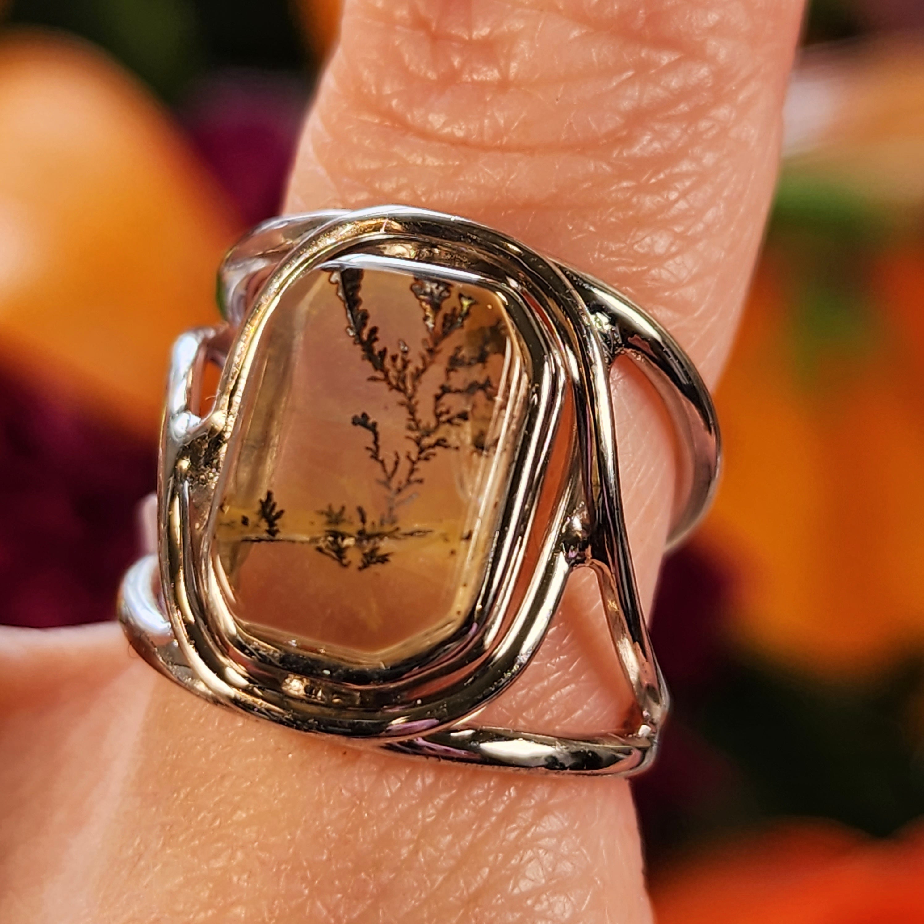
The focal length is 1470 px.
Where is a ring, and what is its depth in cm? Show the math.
Pixel: (405, 488)
Endpoints: (308, 728), (503, 238)
Size in the image = √((503 - 308)² + (728 - 238)²) = 527 px
Physical size ≈ 2.1 cm
Distance from the camera = focal length × physical size / size in the image = 1470 × 2.1 / 527 = 5.9 cm
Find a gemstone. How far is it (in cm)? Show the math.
Pixel: (371, 462)
Endpoints: (323, 653), (415, 274)
Size in the image = √((415 - 323)² + (653 - 274)²) = 390 px
Physical size ≈ 1.6 cm
Distance from the camera = focal length × physical size / size in the image = 1470 × 1.6 / 390 = 6.0 cm
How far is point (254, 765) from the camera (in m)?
0.06
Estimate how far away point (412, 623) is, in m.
0.06
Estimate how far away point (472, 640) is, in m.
0.06
